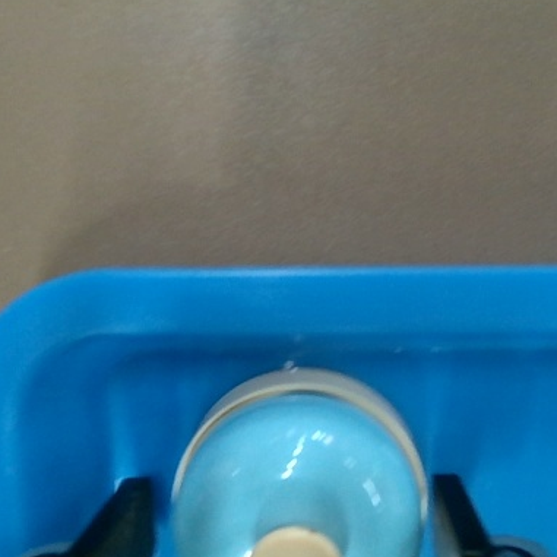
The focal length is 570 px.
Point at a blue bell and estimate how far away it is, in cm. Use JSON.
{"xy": [297, 510], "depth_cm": 11.7}
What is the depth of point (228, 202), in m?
0.149
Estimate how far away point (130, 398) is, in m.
0.150
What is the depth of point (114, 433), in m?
0.152
